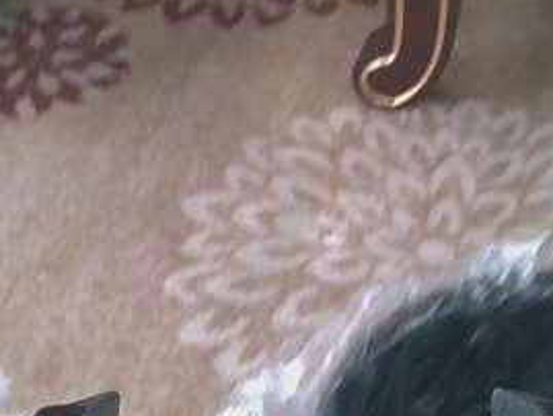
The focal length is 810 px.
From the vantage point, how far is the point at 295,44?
3.032 ft

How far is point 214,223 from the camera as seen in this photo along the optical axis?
2.373 ft

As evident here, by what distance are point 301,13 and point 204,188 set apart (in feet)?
1.05

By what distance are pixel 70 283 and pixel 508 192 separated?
0.40 m

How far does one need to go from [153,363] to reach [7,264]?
0.17 meters

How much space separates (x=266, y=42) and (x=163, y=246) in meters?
0.33

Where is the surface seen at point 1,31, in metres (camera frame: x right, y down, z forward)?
(-0.322, -0.205, 0.944)

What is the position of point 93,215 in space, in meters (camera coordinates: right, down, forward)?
(-0.165, 0.007, 0.732)

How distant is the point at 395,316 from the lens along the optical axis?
12.21 inches

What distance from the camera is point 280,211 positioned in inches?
28.98

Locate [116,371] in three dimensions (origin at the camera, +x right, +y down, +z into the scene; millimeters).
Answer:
(-122, 124, 611)

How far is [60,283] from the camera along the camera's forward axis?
0.67m

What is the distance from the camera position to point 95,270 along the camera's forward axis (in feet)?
2.25

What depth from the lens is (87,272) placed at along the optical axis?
68.3 cm

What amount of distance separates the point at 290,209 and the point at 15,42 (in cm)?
41.6

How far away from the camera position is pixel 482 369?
0.33 meters

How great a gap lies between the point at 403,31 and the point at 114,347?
0.40m

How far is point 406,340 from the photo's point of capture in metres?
0.31

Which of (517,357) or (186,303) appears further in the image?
(186,303)
